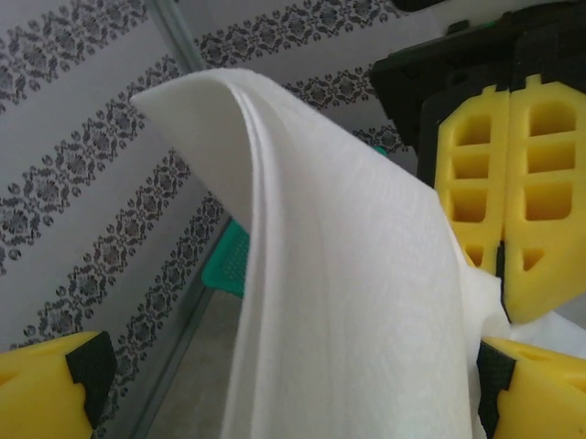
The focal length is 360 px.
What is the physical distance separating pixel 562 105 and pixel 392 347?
0.083 meters

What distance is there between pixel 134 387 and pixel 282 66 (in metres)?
0.637

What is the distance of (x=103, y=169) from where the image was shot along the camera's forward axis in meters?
0.560

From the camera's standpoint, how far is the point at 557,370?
72 millimetres

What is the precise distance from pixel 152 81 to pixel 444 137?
0.668 m

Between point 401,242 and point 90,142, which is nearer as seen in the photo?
point 401,242

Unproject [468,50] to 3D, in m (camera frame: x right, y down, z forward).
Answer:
(0.062, -0.058, 0.121)

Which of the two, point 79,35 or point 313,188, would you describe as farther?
point 79,35

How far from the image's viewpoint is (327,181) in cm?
6.9

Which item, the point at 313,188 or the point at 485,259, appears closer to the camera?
the point at 313,188

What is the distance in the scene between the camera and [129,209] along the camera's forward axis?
0.601 m

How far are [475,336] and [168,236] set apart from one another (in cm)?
65.0

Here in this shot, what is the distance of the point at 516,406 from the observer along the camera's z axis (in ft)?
0.248

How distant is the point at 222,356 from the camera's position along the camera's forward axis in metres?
0.602

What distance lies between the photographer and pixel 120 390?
563mm

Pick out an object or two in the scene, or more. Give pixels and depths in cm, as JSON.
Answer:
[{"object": "white napkin", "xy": [348, 274], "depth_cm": 6.5}]

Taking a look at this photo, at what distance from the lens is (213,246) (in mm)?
804

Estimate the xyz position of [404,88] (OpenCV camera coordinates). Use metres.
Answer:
(0.046, -0.053, 0.140)
